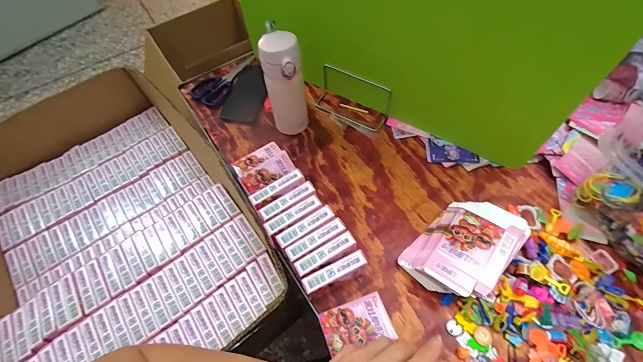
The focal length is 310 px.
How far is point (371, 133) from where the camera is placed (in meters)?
0.616

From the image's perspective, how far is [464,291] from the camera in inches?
16.16

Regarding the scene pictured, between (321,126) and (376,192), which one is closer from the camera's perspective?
(376,192)

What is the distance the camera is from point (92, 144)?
79.1 centimetres

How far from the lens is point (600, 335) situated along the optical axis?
1.402 ft

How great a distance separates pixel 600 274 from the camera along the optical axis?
460 mm

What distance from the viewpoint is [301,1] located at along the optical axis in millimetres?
690

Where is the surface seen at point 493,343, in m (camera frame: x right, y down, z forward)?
(0.233, 0.221, 0.424)

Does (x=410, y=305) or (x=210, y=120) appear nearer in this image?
(x=410, y=305)

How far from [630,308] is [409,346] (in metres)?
0.355

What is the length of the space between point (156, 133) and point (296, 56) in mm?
487

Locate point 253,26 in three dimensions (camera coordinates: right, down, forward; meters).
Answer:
(-0.139, -0.317, 0.641)

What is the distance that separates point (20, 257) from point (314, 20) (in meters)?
0.823

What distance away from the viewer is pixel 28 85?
4.965 ft

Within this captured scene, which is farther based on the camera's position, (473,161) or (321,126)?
(321,126)

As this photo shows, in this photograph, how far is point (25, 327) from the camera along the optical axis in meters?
0.522

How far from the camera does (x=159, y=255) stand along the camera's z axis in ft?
1.871

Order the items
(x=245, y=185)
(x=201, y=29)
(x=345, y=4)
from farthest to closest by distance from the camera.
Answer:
(x=201, y=29) > (x=345, y=4) > (x=245, y=185)

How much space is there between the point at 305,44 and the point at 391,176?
39.9 cm

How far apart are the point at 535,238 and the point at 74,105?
989 millimetres

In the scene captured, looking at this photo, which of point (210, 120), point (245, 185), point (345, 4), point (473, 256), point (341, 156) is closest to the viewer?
point (473, 256)

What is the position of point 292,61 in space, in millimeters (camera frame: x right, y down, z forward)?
(-45, -186, 486)

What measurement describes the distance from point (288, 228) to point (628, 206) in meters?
0.486
